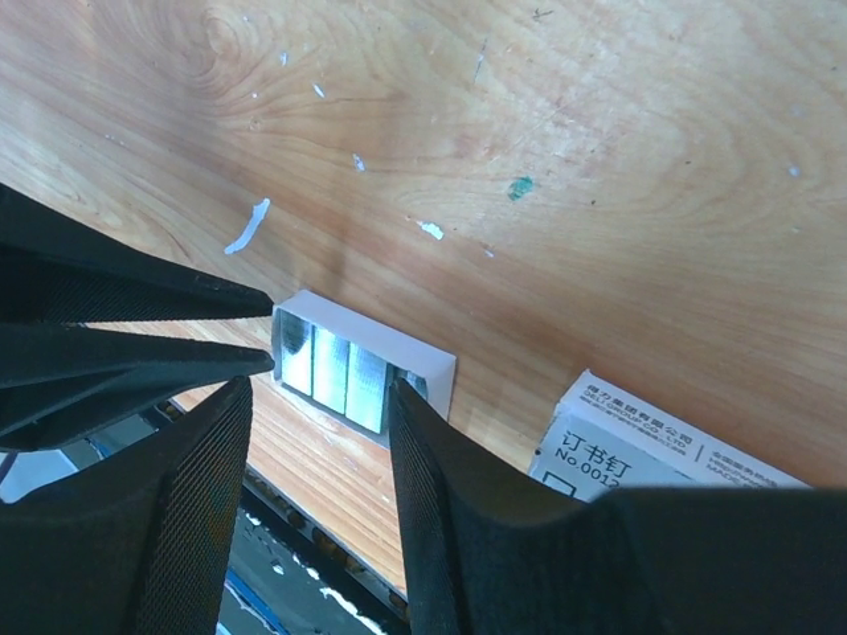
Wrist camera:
Which way should I jog the tool to line it up with the small white box located at (x=617, y=443), left or right?
Right.

What is the distance between the camera and the small white box located at (x=617, y=443)? Report lengths in cm.
Around 10.9 centimeters.

